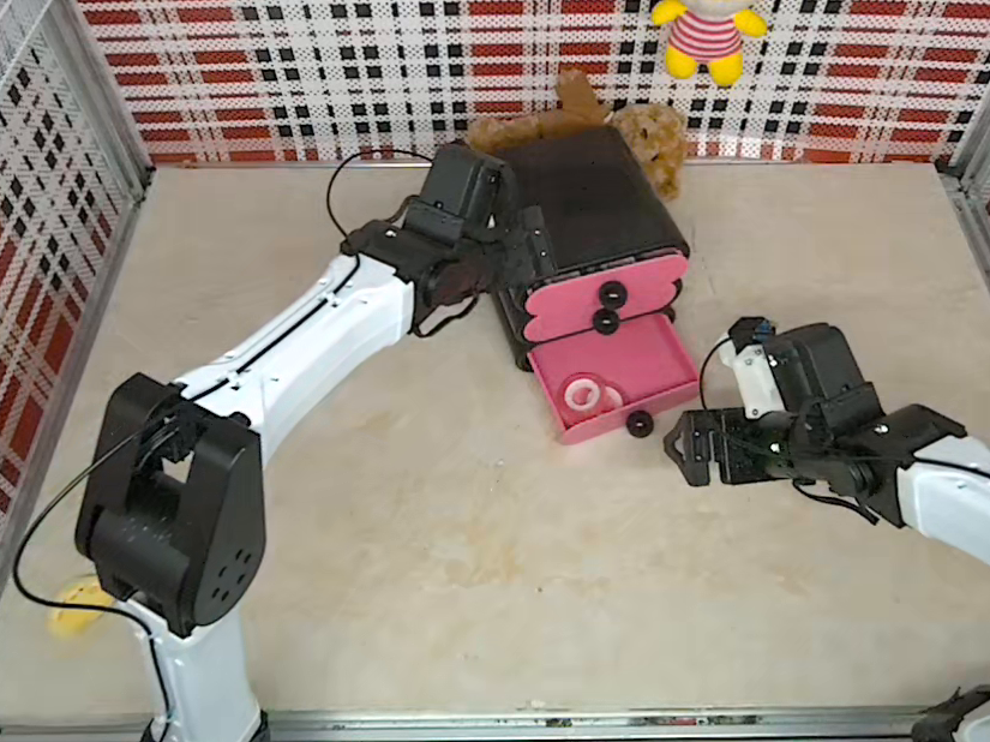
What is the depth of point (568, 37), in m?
1.139
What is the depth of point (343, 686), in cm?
81.7
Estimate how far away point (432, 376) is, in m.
1.027
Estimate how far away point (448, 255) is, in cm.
66.9
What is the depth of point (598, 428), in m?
0.958
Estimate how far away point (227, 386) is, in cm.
51.9
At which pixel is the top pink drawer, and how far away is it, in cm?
(657, 270), 90.6 cm
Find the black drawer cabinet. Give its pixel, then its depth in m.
(598, 209), 0.971 m
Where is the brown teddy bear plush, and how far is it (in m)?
(661, 139), 1.158 m
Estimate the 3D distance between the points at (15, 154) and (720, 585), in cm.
90.4
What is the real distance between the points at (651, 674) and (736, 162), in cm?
71.6
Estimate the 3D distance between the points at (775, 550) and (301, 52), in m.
0.829
